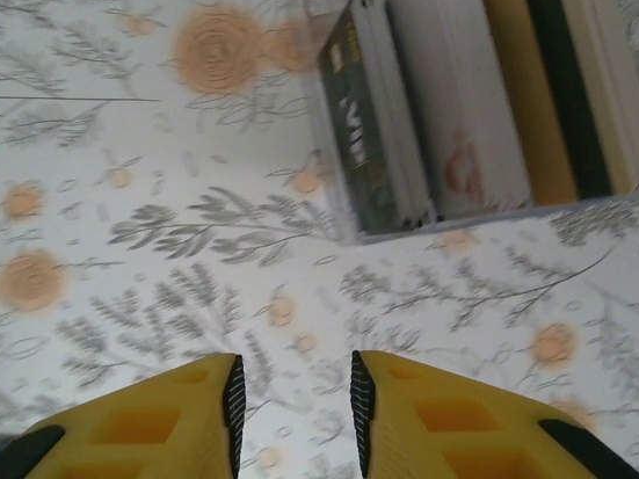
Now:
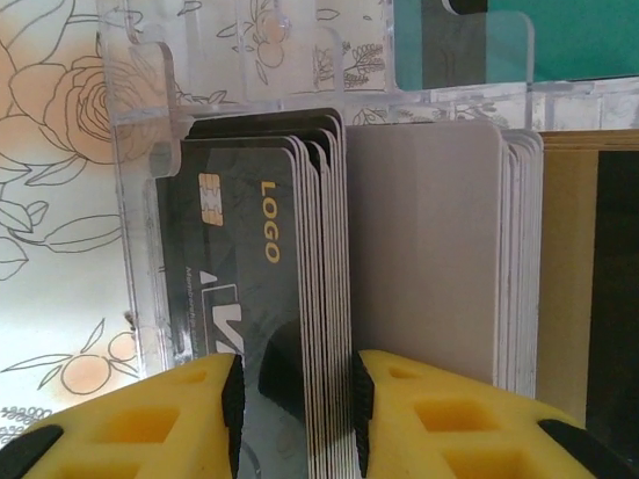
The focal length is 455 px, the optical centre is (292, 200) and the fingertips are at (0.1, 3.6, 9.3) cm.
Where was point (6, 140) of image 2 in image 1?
[258, 68]
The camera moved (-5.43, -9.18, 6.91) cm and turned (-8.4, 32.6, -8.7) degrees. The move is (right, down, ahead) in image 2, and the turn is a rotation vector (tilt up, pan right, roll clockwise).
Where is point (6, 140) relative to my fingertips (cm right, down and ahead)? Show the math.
Same point in image 1: (258, 68)
Lens distortion: small
Corrected for the turn = (258, 68) rotated by (8.4, -32.6, 8.7) degrees = (-25, -81)
Shift in y = -81 - 140 = -221 px
Pixels from centre = -81 - 200 = -281 px
Depth = (focal length * move down - pixels from centre * move ahead) / shift = (455 * (-9.18) - (-281) * 6.91) / (-221) = (-4176.9 - (-1941.71)) / (-221) = -2235.19 / (-221) = 10.1 cm
Right of the camera = (x - centre x) * depth / focal length = (6 - 292) * 10.1 / 455 = -6.3 cm
Down from the camera = (y - centre y) * depth / focal length = (140 - 200) * 10.1 / 455 = -1.3 cm
From the fingertips = (right, down, depth) - fingertips = (-6.3, -1.3, 10.1) - (0.1, 3.6, 9.3) = (-6.4, -4.9, 0.8) cm
If I closed now, would that point be between the fingertips? no
